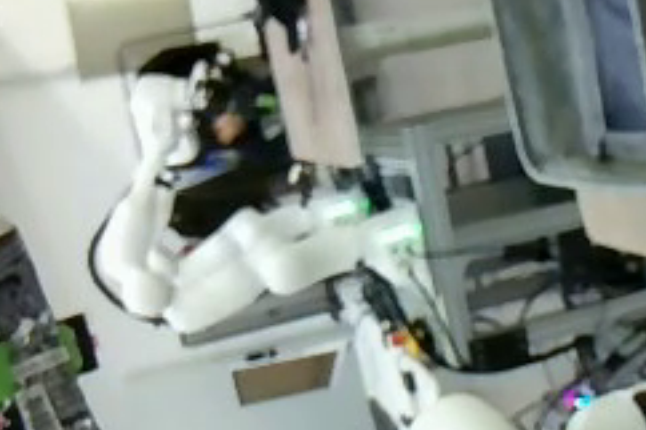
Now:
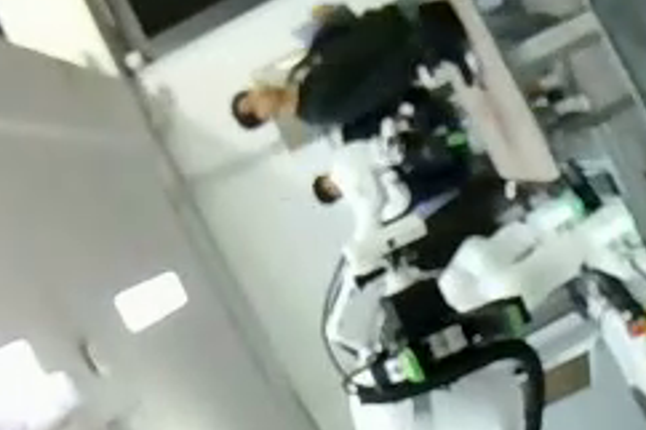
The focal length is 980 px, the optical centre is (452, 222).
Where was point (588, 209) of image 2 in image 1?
[374, 209]
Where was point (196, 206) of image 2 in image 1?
out of view
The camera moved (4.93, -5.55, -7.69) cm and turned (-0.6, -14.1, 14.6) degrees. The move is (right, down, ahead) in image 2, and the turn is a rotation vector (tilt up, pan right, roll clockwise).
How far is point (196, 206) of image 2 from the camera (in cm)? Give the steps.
Match in image 1: out of view, so can't triangulate
Estimated depth ≈ 610.6 cm
